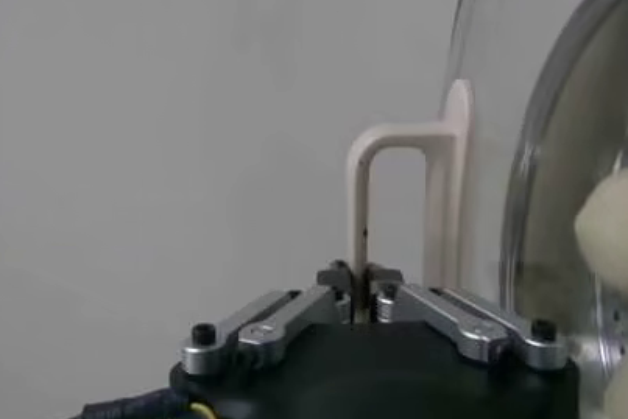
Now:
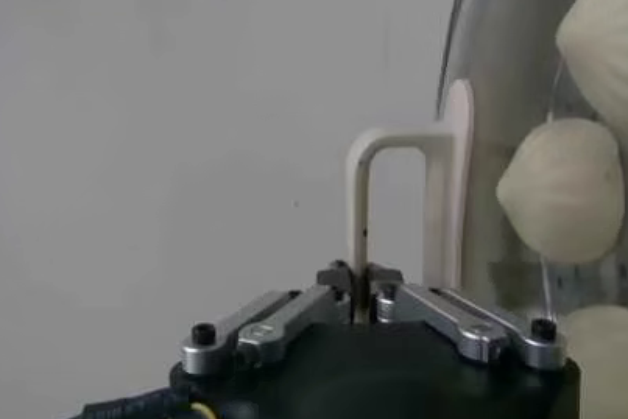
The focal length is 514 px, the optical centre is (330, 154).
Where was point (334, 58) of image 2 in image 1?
[406, 86]
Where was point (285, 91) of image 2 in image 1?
[356, 110]
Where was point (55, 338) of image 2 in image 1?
[100, 318]
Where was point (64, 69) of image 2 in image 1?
[153, 64]
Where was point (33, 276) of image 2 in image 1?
[90, 255]
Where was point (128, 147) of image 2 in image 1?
[201, 144]
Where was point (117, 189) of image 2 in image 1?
[184, 182]
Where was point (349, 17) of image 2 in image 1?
[425, 50]
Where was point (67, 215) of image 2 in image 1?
[132, 201]
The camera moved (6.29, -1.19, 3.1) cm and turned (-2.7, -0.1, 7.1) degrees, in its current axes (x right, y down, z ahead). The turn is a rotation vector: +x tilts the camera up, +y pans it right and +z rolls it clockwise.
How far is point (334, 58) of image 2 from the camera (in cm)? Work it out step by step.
Match in image 1: (406, 86)
Lens distortion: small
Without the rotation = (406, 86) rotated by (2.7, 0.1, -7.1) degrees = (397, 52)
Disparity in x = 397 - 334 = 63 px
Pixels from centre = 397 - 330 = 67 px
Depth = (focal length * move right - pixels from centre * move ahead) / disparity = (514 * 6.29 - 67 * 3.1) / 63 = (3233.06 - 207.7) / 63 = 3025.36 / 63 = 48.0 cm
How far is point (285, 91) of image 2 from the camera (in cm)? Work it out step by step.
Match in image 1: (356, 110)
Lens distortion: small
Without the rotation = (356, 110) rotated by (2.7, 0.1, -7.1) degrees = (350, 83)
Disparity in x = 350 - 285 = 65 px
Pixels from centre = 350 - 330 = 20 px
Depth = (focal length * move right - pixels from centre * move ahead) / disparity = (514 * 6.29 - 20 * 3.1) / 65 = (3233.06 - 62) / 65 = 3171.06 / 65 = 48.8 cm
